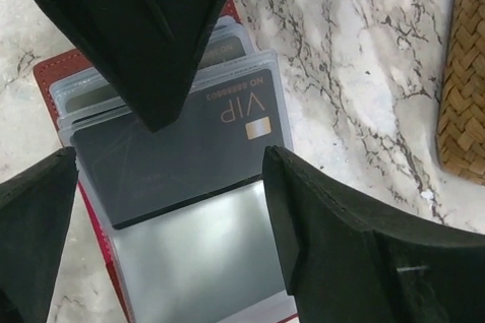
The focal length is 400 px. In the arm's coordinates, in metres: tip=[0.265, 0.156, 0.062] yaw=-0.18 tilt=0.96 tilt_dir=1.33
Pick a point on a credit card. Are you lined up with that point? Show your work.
Credit card: at (144, 174)
Going straight down, the gripper lands at: (170, 156)
Gap right in the picture: about -0.011 m
Gap up in the picture: about -0.007 m
Picture right, in the arm's axes = (cos(yaw), sin(yaw)) = (cos(-0.18), sin(-0.18)) = (0.984, -0.179)
Picture up, in the arm's axes = (-sin(yaw), cos(yaw)) = (0.179, 0.984)
Move = gap right * picture right + gap up * picture up = -0.011 * (0.984, -0.179) + (-0.007) * (0.179, 0.984) = (-0.012, -0.005) m
Target = tip + move = (0.265, 0.156) + (-0.012, -0.005) = (0.253, 0.151) m
Distance to move = sqrt((-0.012)^2 + (-0.005)^2) = 0.013 m
Lined up (within 0.02 m)? 0.013 < 0.02, so yes
